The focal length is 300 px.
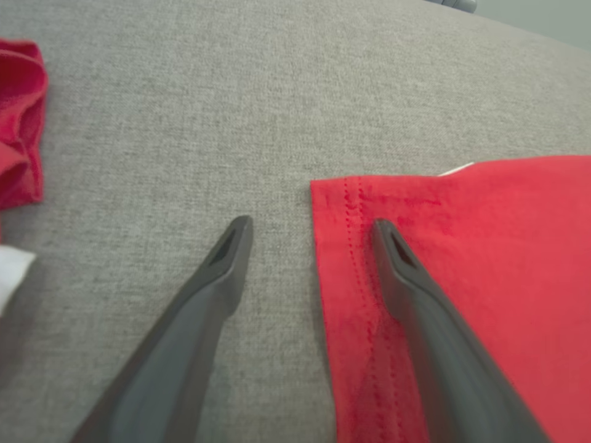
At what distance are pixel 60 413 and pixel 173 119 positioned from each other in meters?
0.095

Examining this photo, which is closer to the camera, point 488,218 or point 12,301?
point 12,301

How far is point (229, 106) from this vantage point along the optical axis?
0.120 meters

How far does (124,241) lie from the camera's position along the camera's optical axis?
0.299 ft

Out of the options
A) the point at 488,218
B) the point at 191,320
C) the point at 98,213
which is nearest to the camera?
the point at 191,320

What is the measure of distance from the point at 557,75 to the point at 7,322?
31.2 centimetres

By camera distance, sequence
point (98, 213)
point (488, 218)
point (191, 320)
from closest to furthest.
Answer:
1. point (191, 320)
2. point (98, 213)
3. point (488, 218)

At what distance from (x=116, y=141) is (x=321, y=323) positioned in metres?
0.093

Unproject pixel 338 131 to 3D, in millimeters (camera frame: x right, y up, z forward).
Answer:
(19, 38, 125)

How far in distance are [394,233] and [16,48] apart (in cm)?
14.1

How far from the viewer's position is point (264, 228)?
0.101 m

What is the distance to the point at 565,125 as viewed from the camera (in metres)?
0.165

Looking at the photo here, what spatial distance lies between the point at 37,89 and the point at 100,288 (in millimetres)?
73

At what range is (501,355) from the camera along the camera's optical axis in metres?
0.095

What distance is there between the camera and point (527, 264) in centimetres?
11.2

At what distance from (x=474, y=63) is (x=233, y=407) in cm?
21.6

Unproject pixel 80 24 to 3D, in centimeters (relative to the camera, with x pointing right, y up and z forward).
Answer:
(-9.4, 8.6, 12.5)

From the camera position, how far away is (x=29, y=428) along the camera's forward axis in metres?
0.070

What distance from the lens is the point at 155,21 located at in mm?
135

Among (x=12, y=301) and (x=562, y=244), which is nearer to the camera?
(x=12, y=301)

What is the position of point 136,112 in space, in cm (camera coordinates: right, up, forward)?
(-5.9, 4.1, 11.1)

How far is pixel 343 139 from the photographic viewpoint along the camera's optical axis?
124mm

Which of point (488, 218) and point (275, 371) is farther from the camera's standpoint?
point (488, 218)
